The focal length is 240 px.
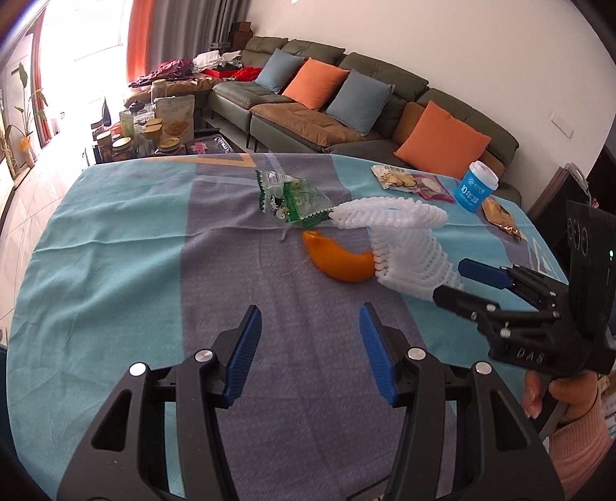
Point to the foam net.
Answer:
[393, 231]

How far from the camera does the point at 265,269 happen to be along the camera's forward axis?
15.7 cm

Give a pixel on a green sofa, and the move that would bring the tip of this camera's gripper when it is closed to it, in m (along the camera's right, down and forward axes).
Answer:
(385, 76), offset (0.476, -1.145, 1.045)

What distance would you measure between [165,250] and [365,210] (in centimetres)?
14.2

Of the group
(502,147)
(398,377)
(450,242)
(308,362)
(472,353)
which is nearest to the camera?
(398,377)

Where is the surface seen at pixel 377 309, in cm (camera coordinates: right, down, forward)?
(4.6, 4.2, 15.8)

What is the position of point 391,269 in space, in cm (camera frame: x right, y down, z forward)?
(5.8, 1.5, 16.5)

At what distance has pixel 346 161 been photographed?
0.284m

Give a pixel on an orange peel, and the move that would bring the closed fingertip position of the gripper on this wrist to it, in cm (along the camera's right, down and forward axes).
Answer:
(343, 266), offset (2.2, -2.2, 3.4)

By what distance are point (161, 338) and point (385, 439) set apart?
0.461 feet

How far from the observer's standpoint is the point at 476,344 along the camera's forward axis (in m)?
0.155

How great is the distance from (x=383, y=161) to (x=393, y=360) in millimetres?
1153

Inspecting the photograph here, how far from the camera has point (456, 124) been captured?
0.900 metres

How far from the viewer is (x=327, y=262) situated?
0.541ft

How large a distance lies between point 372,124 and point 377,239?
129.9cm

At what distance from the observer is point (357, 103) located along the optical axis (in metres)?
1.177

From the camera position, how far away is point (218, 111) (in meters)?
1.591

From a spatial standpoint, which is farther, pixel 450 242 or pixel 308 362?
pixel 450 242

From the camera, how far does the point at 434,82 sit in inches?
43.03

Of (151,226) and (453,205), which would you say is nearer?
(151,226)
